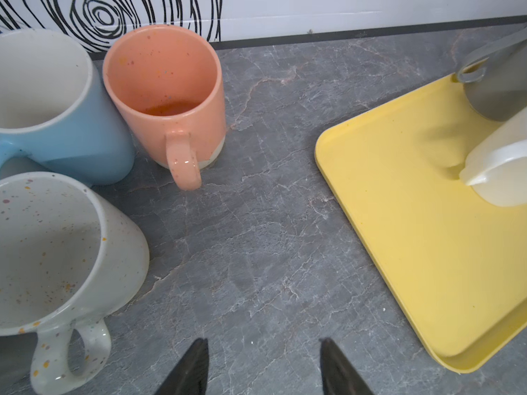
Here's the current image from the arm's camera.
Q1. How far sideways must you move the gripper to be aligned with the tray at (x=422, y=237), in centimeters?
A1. 18.1 centimeters to the right

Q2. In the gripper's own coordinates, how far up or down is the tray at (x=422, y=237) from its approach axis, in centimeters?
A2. 5.3 centimeters down

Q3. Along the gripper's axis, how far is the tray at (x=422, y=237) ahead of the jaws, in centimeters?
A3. 16.3 centimeters

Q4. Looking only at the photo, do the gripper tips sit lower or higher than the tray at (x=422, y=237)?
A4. lower

